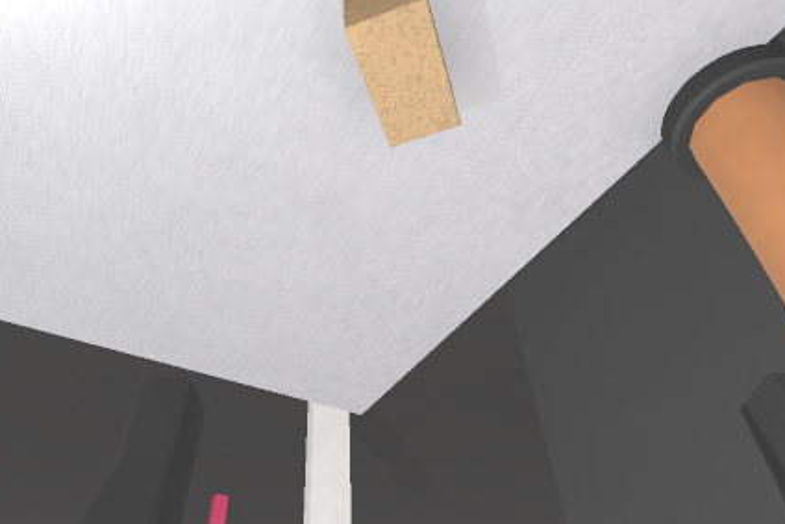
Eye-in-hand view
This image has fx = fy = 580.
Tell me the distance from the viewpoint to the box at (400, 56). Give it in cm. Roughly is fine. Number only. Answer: 31
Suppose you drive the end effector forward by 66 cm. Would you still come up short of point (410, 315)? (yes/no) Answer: no
